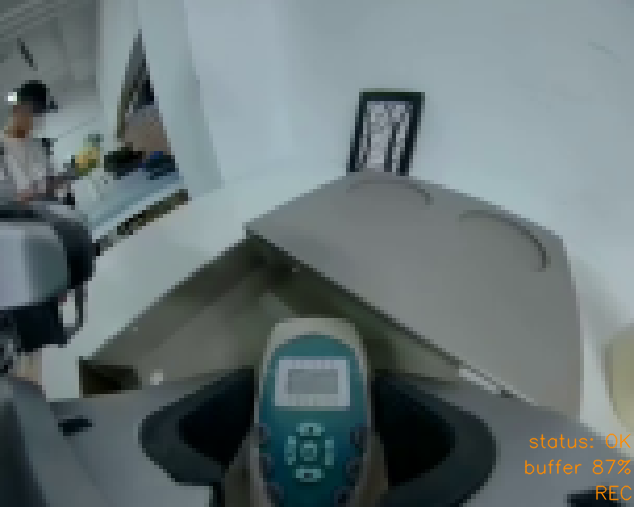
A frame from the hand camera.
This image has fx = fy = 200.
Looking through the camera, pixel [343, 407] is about 7.1 cm away.
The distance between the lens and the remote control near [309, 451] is 5.9 cm.
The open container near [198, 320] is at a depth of 15.7 cm.
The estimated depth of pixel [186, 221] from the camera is 30.7 cm.
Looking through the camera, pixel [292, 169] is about 43.7 cm away.
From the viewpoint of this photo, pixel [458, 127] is 25.0 cm away.
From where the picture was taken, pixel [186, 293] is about 13.8 cm away.
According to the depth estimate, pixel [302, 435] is 6.3 cm from the camera.
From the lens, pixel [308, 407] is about 7.1 cm away.
